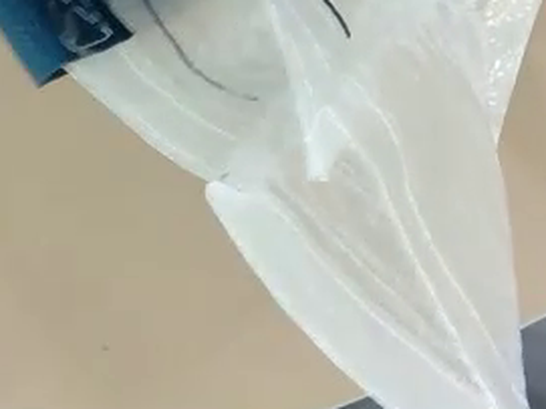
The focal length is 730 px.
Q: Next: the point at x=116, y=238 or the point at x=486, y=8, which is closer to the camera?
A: point at x=486, y=8
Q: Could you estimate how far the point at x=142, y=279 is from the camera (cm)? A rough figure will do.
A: 44
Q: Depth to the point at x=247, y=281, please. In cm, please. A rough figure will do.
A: 42
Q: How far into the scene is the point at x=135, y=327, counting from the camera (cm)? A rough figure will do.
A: 45
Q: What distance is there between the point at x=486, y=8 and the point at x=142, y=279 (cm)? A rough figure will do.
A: 25
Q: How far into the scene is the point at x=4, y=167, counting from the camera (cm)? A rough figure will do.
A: 44
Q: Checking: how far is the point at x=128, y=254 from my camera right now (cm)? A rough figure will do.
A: 43
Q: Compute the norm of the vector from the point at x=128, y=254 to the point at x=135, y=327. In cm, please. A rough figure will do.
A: 5
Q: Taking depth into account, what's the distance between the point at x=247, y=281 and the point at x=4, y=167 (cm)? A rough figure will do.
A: 17
